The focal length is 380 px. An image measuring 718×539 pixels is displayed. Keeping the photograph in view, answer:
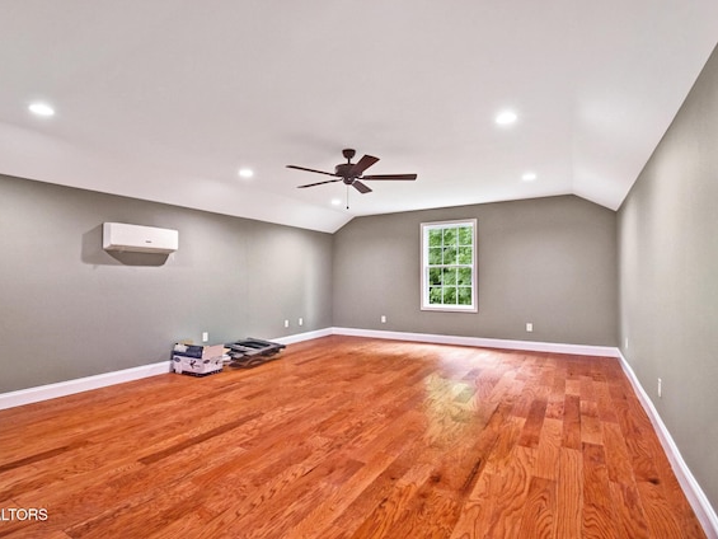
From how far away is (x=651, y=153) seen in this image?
330cm

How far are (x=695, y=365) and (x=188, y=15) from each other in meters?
3.16

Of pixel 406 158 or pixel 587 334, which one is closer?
pixel 406 158

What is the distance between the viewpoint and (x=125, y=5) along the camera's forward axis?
171cm

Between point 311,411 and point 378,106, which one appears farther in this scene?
point 311,411

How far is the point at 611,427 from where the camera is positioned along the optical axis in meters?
3.08

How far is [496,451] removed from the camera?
2653 mm

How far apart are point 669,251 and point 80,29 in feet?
12.4

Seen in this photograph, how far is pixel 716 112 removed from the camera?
1874 millimetres

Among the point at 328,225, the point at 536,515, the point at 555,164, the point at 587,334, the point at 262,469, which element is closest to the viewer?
the point at 536,515

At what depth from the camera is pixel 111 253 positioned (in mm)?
4305

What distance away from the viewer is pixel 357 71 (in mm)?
2371

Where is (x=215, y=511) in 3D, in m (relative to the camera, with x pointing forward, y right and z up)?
(1.91, -0.74, -1.24)

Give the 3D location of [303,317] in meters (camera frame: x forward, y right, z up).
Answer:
(7.34, -1.10, -0.92)

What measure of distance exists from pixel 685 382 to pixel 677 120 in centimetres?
165

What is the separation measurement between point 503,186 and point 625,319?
2.28m

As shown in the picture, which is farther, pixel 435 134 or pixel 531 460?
pixel 435 134

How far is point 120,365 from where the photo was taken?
14.3 feet

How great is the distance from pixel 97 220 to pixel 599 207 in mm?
6861

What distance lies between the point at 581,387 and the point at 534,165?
251cm

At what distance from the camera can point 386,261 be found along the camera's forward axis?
7.65 meters

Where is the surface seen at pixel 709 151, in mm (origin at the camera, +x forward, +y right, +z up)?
(1946, 1715, 577)

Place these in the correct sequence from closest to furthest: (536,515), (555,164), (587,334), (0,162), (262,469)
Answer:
(536,515) < (262,469) < (0,162) < (555,164) < (587,334)
